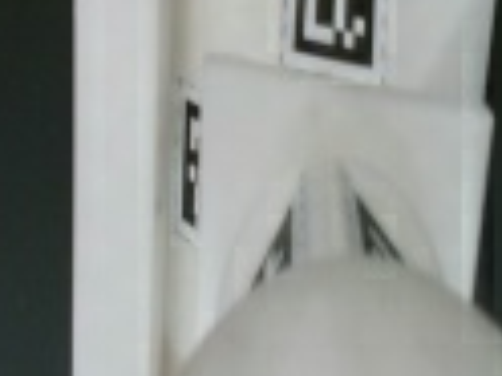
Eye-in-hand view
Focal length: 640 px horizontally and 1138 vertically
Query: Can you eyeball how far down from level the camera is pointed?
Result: Approx. 71°
